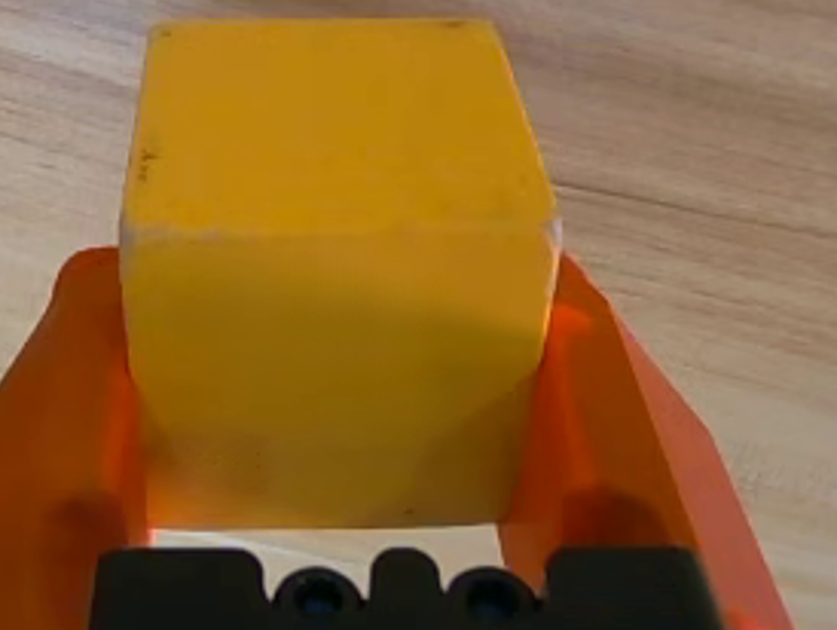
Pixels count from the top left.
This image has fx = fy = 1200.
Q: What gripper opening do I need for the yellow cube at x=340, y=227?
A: About 4.0 cm.
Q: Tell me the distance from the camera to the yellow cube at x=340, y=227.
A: About 10.8 cm.
